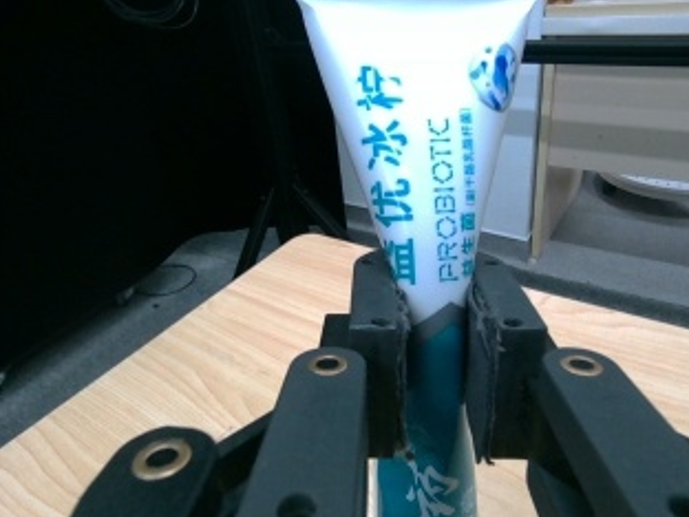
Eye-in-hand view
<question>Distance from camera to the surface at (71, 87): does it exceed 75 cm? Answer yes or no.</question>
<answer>yes</answer>
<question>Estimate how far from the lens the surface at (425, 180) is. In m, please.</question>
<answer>0.080</answer>
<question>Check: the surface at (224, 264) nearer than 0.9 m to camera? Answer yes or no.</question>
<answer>no</answer>
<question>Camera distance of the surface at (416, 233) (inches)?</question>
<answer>3.3</answer>
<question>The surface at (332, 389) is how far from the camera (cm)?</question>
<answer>6.5</answer>
